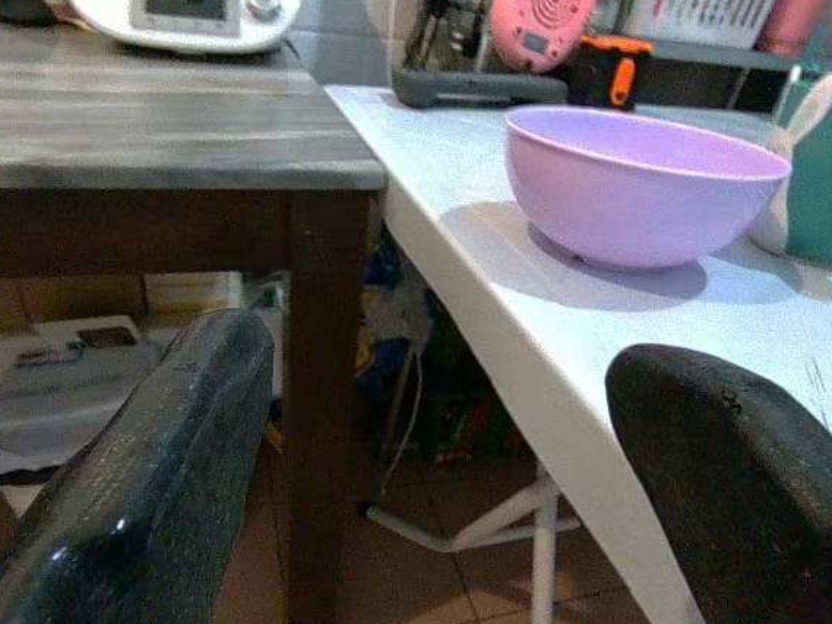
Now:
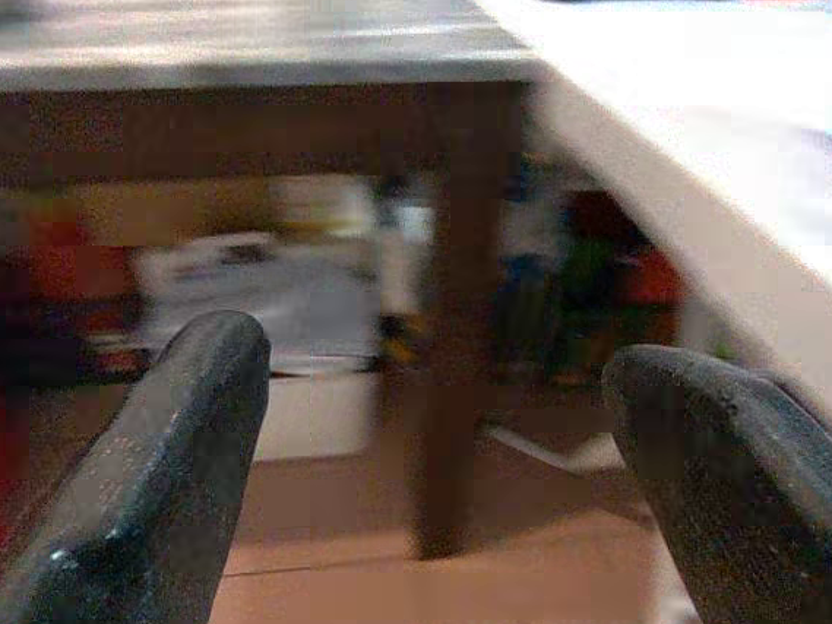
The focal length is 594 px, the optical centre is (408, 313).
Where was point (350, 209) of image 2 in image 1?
[226, 290]
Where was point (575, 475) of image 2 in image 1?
[453, 557]
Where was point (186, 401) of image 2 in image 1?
on the gripper
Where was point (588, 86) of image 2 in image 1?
[420, 199]
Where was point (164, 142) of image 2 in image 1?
out of view
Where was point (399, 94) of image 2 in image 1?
[244, 198]
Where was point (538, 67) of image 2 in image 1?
[381, 178]
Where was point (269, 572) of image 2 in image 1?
out of view
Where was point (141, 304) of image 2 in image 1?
out of view
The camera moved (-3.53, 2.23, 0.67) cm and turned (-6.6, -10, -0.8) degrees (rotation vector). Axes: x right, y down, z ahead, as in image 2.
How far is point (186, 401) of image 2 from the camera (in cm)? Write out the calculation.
In image 1: it moves with the camera, so can't triangulate
Depth by eye: about 7.0 cm
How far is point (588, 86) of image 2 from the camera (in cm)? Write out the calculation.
In image 1: (420, 199)
Lens distortion: small
With the camera's turn undone = (420, 199) rotated by (6.6, 10, 0.8) degrees = (529, 124)
Disparity in x = 529 - 588 = -59 px
Pixels from centre = 529 - 408 = 121 px
Depth = (focal length * move right - pixels from centre * move ahead) / disparity = (594 * (-3.53) - 121 * 0.67) / (-59) = (-2096.82 - 81.07) / (-59) = -2177.89 / (-59) = 36.9 cm
